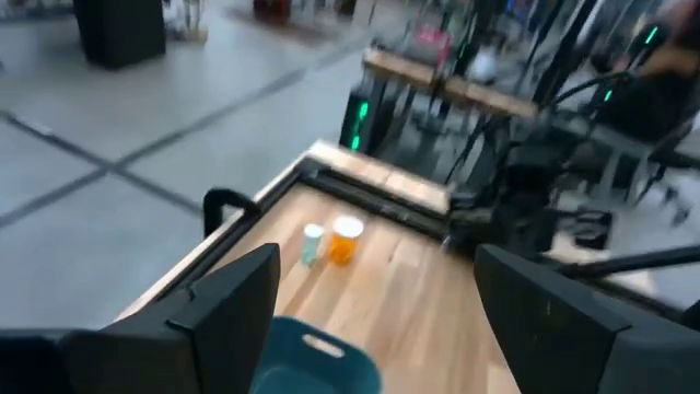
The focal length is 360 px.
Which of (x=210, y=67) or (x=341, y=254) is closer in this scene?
(x=341, y=254)

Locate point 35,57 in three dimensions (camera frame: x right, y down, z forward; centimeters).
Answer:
(-249.3, -111.9, 275.9)

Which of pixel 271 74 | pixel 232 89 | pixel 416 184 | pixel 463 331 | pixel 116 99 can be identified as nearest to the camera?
pixel 463 331

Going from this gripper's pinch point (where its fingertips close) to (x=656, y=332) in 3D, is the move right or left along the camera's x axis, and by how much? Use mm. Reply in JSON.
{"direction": "right", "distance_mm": 40}

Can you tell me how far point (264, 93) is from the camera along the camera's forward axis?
315.4 cm

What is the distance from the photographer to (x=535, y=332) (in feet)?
0.255

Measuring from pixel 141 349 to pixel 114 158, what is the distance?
2.412 m

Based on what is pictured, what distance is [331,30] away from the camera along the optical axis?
5.136 m

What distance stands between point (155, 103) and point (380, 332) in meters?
2.766

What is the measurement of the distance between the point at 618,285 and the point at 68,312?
1674 mm

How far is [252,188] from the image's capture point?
208.2cm

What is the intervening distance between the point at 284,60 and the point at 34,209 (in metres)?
2.909

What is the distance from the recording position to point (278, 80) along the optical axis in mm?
3468

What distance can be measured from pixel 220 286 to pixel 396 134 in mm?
2643

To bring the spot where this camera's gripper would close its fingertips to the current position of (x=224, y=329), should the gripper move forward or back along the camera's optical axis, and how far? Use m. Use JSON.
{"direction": "back", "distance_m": 0.039}

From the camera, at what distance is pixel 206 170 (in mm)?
2126

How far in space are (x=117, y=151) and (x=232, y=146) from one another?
0.664 m

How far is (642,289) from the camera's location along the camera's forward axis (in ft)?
2.143

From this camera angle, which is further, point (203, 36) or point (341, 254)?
point (203, 36)

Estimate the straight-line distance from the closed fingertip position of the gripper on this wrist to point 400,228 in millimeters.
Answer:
573

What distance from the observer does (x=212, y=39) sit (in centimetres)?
399.3

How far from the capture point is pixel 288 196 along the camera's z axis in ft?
2.220

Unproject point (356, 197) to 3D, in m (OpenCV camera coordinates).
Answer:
(0.007, -0.004, 0.697)

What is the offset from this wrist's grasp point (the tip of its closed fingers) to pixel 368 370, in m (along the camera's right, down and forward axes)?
(0.006, 0.160, 0.260)

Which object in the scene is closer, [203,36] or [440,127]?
[440,127]

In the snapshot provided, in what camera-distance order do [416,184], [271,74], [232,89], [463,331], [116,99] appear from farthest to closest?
[271,74] > [232,89] > [116,99] > [416,184] > [463,331]

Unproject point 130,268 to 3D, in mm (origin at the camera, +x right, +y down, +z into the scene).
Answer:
(-935, 291, 1482)
